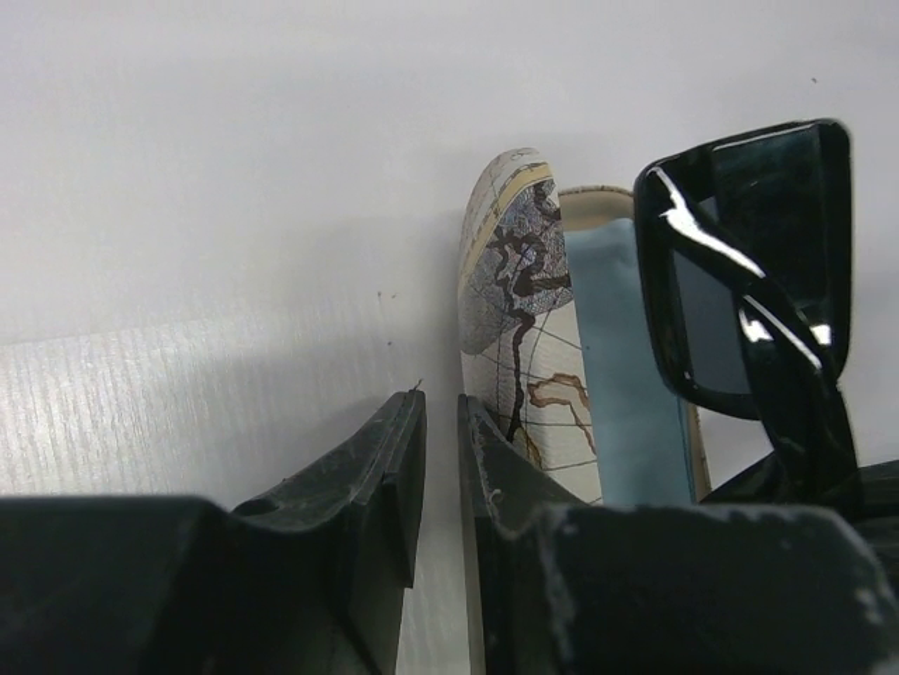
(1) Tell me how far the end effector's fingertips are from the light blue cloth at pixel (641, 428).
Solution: 5.7cm.
